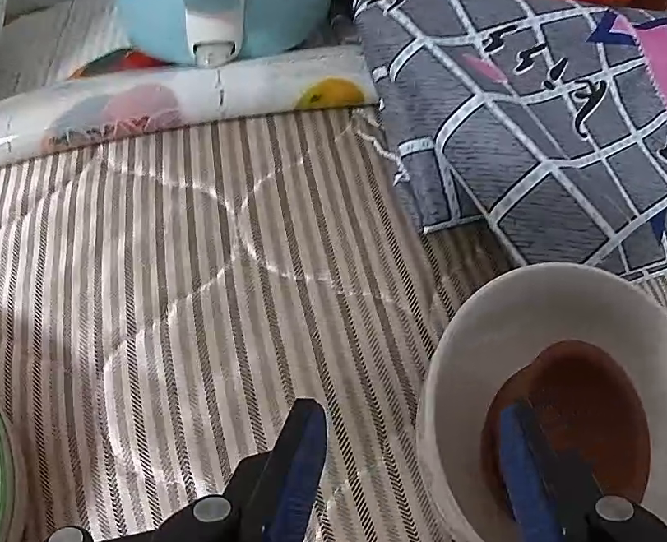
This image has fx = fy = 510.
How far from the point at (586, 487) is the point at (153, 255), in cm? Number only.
20.5

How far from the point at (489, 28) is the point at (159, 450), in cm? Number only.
25.9

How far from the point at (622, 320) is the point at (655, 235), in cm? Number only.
11.4

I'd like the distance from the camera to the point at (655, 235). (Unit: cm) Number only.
25.5

